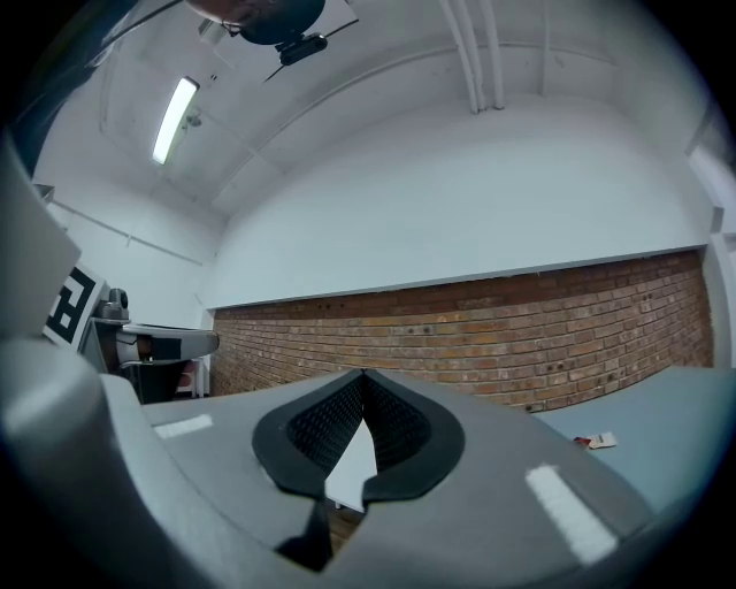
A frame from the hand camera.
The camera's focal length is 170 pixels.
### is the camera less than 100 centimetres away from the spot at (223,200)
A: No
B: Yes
A

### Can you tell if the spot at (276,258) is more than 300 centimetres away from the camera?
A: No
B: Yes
A

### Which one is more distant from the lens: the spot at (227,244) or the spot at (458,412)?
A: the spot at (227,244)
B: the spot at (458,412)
A

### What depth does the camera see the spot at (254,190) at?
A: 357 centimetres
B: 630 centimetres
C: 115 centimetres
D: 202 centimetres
D

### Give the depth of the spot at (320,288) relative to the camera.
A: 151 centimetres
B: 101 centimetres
B

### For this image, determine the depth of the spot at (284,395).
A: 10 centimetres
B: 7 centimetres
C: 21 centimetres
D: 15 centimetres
B

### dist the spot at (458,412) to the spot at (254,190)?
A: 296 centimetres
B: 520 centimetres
A

